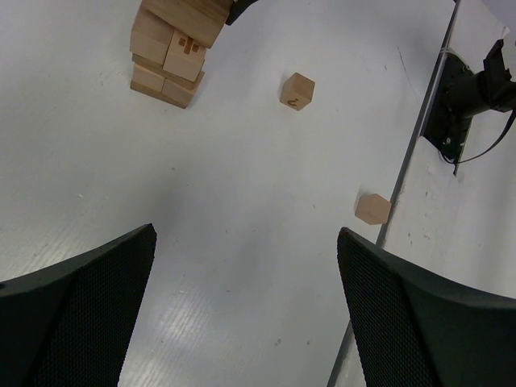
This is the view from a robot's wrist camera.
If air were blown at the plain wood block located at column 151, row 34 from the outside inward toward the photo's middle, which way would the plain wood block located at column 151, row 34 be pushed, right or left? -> Right
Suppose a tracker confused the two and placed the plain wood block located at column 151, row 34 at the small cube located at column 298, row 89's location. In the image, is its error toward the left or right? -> Right
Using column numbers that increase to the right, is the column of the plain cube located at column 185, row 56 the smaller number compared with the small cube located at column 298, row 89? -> Yes
